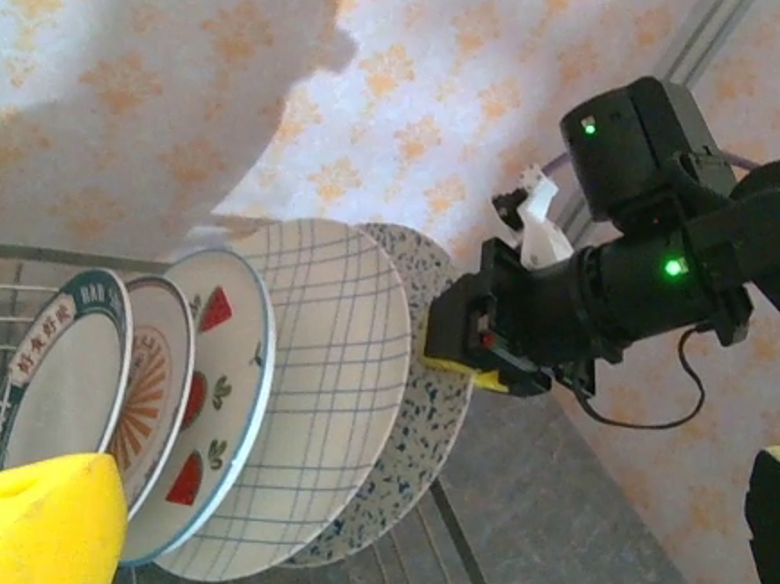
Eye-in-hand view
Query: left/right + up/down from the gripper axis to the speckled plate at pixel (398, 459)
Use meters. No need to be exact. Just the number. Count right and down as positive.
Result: -0.02, 0.25
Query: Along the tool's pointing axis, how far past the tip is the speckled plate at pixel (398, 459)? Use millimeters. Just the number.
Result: 265
